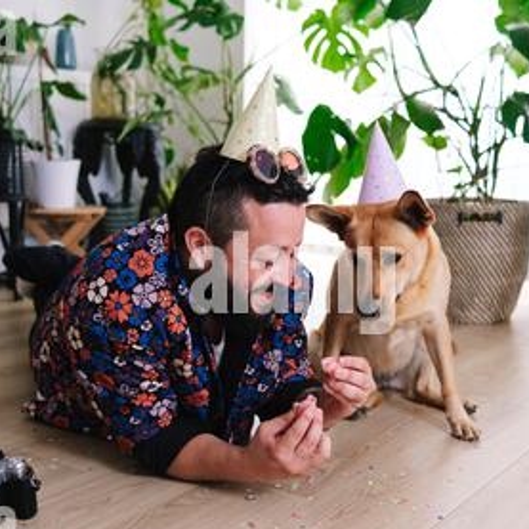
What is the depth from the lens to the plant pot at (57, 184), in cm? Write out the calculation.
Edges: (57, 159), (57, 209)
Real size across the line of sight ≈ 20.0 cm
Size in pixels = 209 - 159 = 50 px
Focal length ≈ 830 px
Depth = focal length * real size / size in pixels = 830 * 20.0 / 50 = 332.0 cm
